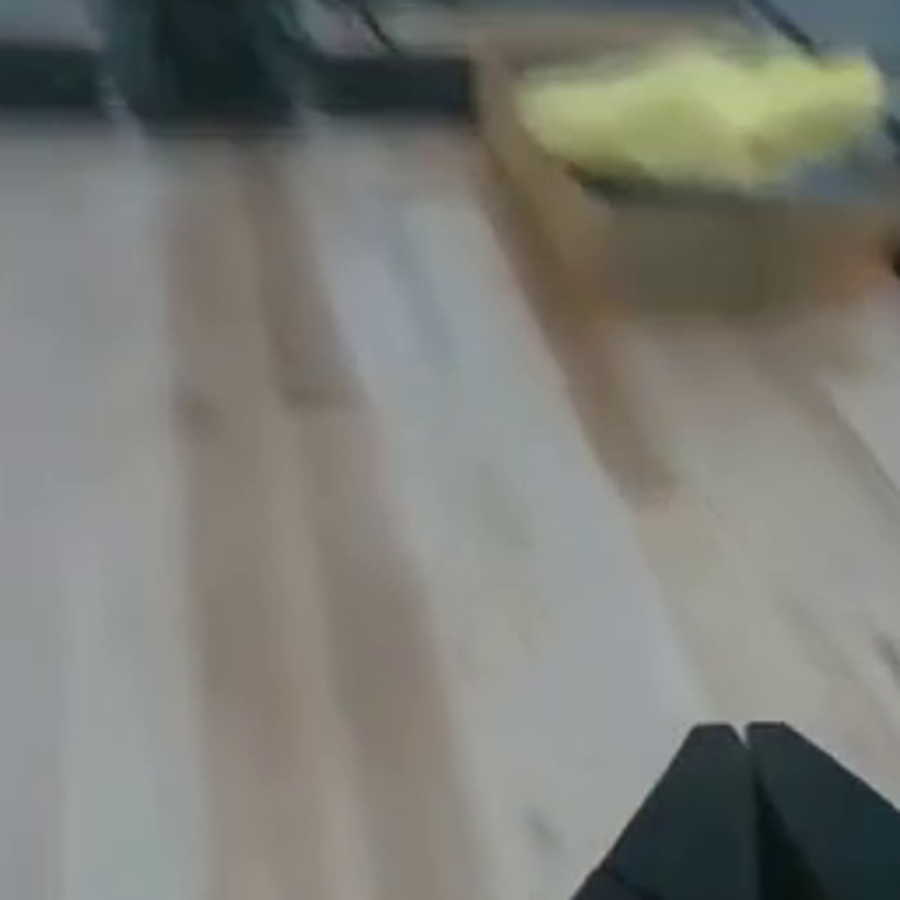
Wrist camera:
Need to know how long the yellow microfiber towel at (702, 113) is before moving on. (Unit: inches) No need to be exact. Spell it out. seven inches
